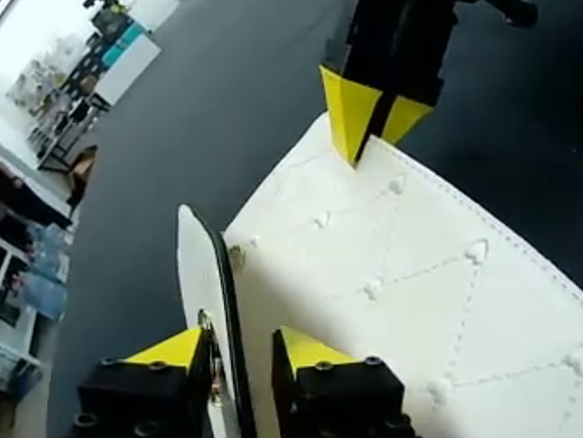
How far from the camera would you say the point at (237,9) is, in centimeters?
About 78.1 cm.
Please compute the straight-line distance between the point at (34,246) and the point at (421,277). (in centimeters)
They're about 385.8 cm apart.
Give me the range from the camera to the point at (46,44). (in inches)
Approximately 158.4 in.
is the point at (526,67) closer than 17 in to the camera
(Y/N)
Y
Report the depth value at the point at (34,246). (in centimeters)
299.9 cm or so.
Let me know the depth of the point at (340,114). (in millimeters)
The camera is 154 mm from the point at (340,114).
